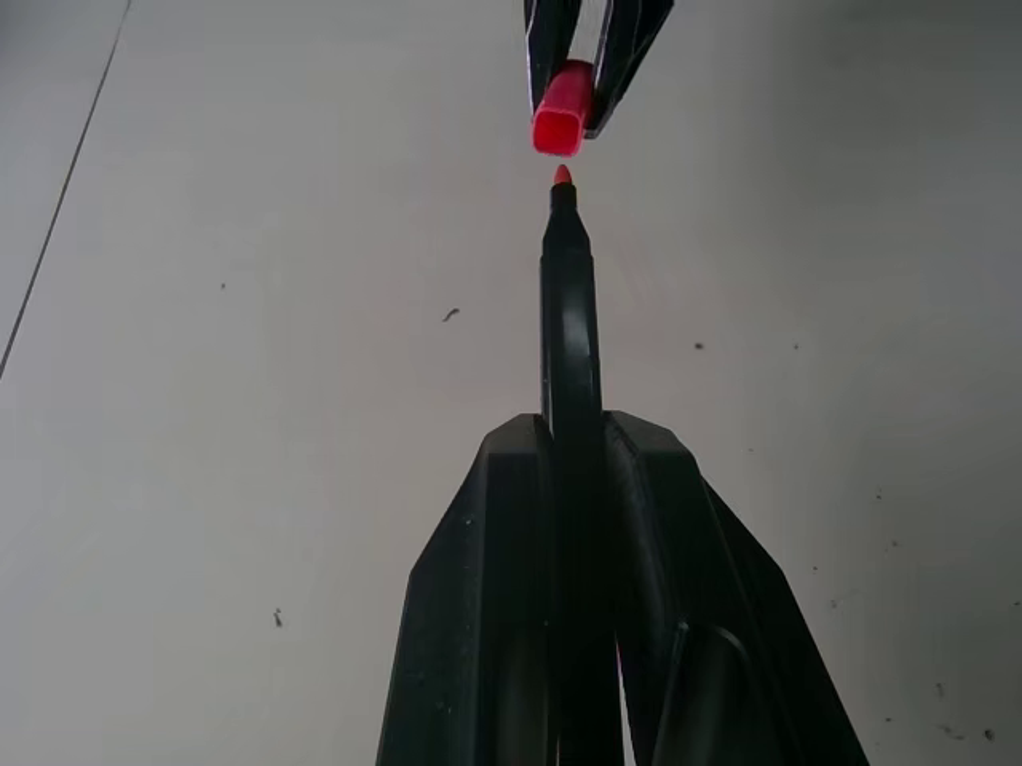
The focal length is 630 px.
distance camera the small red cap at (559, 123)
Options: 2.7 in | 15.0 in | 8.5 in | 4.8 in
4.8 in
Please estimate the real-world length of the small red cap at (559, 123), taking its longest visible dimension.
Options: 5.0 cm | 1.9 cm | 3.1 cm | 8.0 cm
1.9 cm
